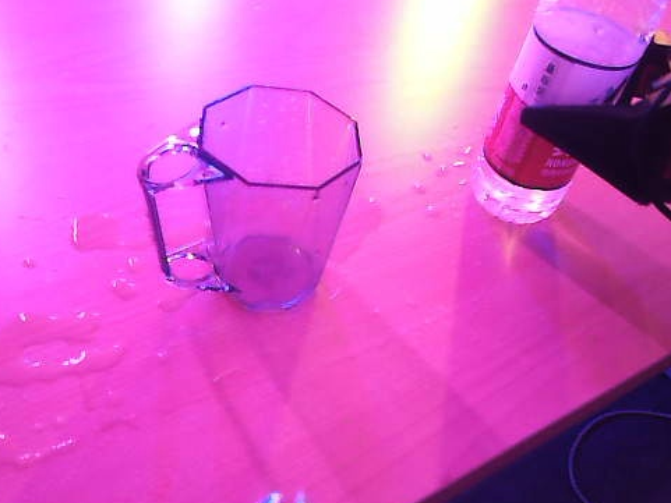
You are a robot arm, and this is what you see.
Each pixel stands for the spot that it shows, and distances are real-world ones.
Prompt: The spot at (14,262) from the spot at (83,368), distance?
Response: It comes to 84 mm.

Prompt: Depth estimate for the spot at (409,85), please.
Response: 548 mm from the camera.

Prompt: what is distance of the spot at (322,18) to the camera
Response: About 603 mm from the camera.

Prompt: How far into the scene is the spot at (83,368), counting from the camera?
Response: That's 322 mm.

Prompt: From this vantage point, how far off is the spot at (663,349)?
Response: I'd say 390 mm.

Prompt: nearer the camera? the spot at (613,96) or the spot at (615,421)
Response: That would be the spot at (613,96).

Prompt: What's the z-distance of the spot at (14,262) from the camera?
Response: Somewhere near 360 mm.

